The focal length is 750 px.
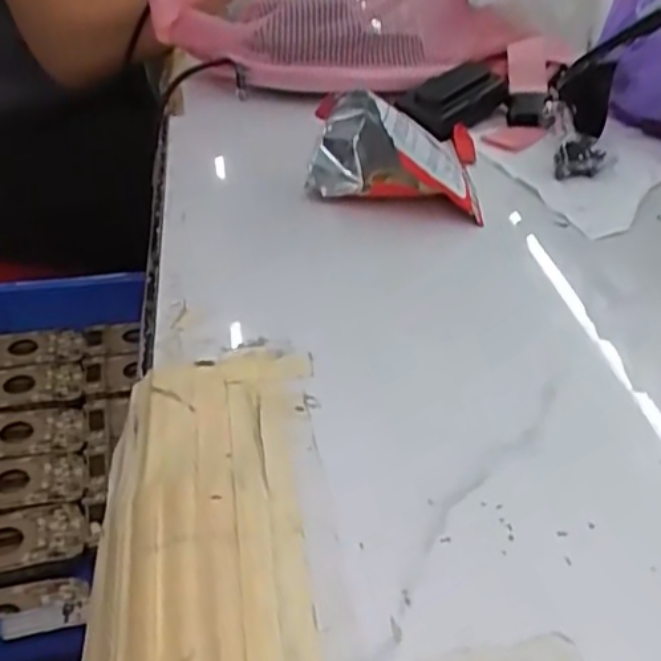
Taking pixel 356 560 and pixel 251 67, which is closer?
pixel 356 560

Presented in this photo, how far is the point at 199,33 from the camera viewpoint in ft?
2.132

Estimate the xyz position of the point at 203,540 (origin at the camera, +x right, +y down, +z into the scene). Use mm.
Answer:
(-45, 75, 270)

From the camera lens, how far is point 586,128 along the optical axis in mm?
550

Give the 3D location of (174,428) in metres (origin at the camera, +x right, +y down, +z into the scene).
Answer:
(-0.066, 0.042, 0.322)

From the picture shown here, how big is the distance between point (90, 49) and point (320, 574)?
58.1 cm

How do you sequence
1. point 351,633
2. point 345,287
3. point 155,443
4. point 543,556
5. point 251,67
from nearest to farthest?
1. point 351,633
2. point 543,556
3. point 155,443
4. point 345,287
5. point 251,67

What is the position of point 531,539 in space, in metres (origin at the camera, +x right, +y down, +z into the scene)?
(0.077, 0.080, 0.288)

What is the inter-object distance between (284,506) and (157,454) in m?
0.059

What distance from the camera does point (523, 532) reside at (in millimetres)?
290

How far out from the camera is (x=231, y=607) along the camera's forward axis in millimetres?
252

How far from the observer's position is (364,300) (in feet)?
1.583

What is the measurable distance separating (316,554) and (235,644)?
0.047 m

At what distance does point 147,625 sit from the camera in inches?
9.73

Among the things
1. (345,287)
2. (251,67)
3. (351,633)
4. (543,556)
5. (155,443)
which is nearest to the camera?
(351,633)

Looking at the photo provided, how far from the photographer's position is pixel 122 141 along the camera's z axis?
2.867 feet

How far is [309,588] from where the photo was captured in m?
0.265

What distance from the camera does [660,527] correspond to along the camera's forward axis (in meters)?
0.295

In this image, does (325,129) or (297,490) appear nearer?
(297,490)

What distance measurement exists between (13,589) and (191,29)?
46.1 cm

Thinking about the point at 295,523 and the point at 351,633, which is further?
the point at 295,523

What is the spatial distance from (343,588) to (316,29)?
18.99 inches

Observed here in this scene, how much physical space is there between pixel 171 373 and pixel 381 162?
24.1 centimetres
